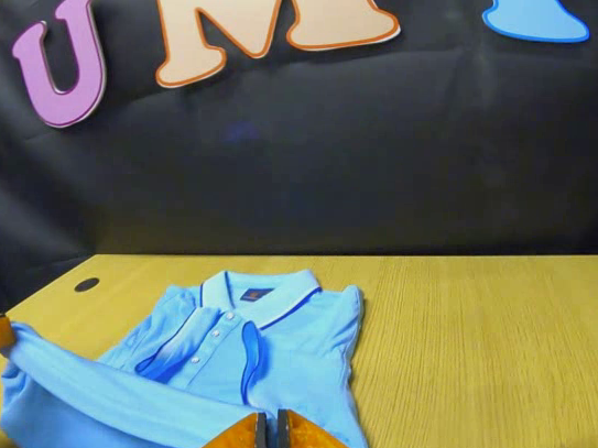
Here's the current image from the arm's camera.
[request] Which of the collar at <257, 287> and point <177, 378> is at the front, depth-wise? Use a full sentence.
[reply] Of the two, the collar at <257, 287> and point <177, 378>, the one nearest the camera is point <177, 378>.
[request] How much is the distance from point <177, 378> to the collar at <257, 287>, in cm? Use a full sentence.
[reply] The distance separating point <177, 378> and the collar at <257, 287> is roughly 20.8 cm.
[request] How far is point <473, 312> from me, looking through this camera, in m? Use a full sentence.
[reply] The z-distance from the camera to point <473, 312> is 0.355 m.
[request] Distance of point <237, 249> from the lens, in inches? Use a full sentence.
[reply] The depth of point <237, 249> is 23.7 in.
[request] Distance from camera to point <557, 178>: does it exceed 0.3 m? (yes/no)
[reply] Yes.
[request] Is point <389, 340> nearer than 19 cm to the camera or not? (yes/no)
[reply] No.
